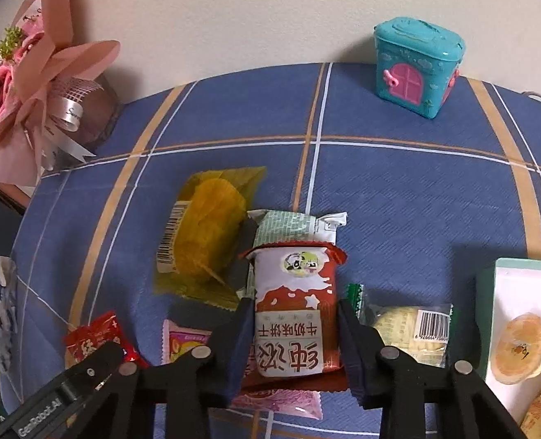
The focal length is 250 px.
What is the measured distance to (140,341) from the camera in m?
0.174

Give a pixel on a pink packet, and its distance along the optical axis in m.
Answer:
[275, 401], 0.108 m

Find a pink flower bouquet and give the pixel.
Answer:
(29, 85)

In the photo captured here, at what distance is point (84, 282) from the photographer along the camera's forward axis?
0.727 feet

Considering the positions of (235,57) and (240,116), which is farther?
(235,57)

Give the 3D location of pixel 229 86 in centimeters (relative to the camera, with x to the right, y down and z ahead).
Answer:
(-5.8, -17.9, 30.4)

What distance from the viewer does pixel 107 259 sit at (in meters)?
0.225

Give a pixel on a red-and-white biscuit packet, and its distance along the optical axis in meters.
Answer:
[294,310], 0.109 meters

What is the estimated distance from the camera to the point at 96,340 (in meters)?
0.138

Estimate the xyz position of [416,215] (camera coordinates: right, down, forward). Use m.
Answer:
(0.106, -0.004, 0.163)

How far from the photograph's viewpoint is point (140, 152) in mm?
290

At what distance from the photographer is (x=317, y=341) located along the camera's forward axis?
10.2 centimetres

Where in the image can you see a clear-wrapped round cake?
(405, 333)

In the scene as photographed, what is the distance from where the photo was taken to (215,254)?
0.160 metres

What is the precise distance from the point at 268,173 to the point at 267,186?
0.045 ft

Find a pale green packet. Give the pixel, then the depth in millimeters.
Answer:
(288, 226), 158 millimeters

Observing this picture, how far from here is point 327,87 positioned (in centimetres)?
25.4

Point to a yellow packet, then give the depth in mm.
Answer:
[208,236], 157 mm

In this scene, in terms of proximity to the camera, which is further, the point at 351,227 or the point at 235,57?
the point at 235,57

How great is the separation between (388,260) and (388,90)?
0.175 metres

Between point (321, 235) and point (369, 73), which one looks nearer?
point (321, 235)

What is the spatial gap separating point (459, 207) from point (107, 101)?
1.700 ft

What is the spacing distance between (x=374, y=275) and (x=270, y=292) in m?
0.079
